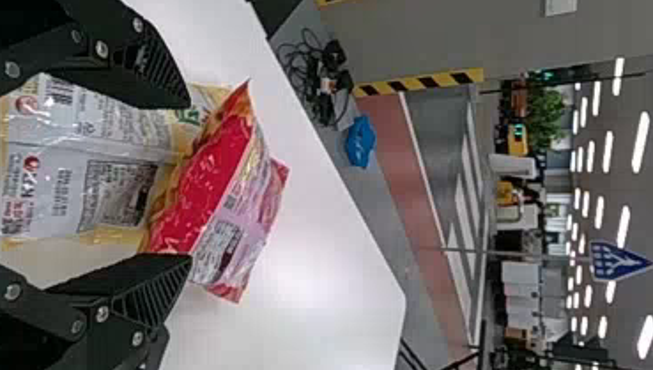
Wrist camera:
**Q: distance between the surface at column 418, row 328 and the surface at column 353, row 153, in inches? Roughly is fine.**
Approximately 92 inches.

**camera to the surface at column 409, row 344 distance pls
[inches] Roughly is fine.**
Approximately 144 inches.

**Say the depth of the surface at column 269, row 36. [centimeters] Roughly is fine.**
Approximately 177 centimeters.

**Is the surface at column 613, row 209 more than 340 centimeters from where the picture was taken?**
Yes.

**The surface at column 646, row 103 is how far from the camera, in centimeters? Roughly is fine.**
Approximately 643 centimeters.

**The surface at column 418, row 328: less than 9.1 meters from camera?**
Yes.

